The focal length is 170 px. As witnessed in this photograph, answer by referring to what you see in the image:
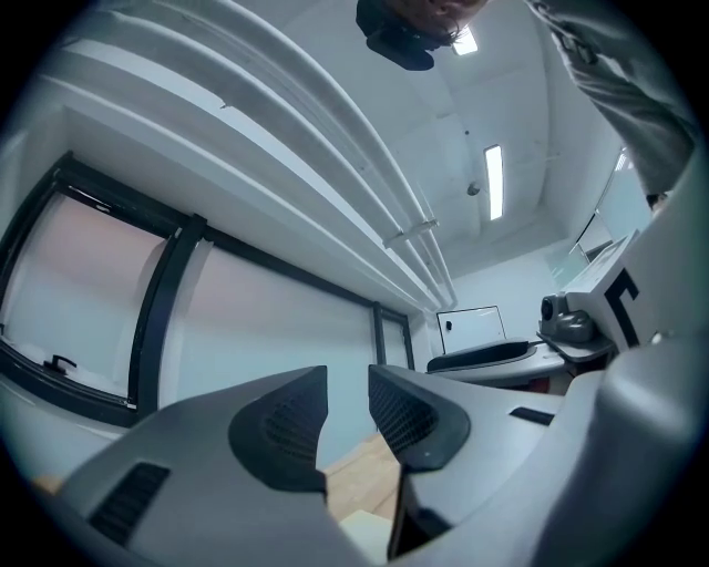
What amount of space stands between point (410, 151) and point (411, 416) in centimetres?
224.7

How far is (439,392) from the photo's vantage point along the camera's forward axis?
63 mm

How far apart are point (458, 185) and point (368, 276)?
202.9cm

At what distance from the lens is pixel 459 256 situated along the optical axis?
3.007m

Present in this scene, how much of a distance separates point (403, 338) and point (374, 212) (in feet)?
6.026

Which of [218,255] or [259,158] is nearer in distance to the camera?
[259,158]

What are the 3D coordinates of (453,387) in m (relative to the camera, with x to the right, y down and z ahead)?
(0.048, 0.049, 0.063)

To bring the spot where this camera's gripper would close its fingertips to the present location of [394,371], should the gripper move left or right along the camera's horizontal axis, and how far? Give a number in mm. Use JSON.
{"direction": "right", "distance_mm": 19}

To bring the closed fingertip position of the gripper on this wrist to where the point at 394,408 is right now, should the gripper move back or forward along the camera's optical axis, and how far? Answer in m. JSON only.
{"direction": "back", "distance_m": 0.030}

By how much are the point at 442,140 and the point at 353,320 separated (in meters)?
2.212

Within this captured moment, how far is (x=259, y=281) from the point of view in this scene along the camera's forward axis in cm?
89.2

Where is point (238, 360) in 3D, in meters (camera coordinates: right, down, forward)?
(-0.538, 0.372, 0.671)

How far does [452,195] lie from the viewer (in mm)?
2061

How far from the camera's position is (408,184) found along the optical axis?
2.609 ft

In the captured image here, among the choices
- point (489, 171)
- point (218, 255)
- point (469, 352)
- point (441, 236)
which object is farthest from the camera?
point (441, 236)

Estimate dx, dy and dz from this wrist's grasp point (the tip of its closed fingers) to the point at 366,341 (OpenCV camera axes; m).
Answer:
(0.138, 0.498, 1.410)

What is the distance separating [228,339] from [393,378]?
0.865m

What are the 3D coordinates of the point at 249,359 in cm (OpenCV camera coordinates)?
(-50.3, 38.0, 71.5)

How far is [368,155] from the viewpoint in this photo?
0.628 meters

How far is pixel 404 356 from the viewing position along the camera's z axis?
2.065 metres

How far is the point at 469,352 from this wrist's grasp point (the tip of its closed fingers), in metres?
0.108

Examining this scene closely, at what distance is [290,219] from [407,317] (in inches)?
82.65

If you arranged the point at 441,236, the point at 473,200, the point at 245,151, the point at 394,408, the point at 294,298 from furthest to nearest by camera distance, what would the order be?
the point at 441,236 → the point at 473,200 → the point at 294,298 → the point at 245,151 → the point at 394,408

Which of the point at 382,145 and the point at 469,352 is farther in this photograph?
the point at 382,145

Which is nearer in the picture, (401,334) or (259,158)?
(259,158)

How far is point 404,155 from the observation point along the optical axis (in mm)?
1584

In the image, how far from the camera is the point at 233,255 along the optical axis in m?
0.797
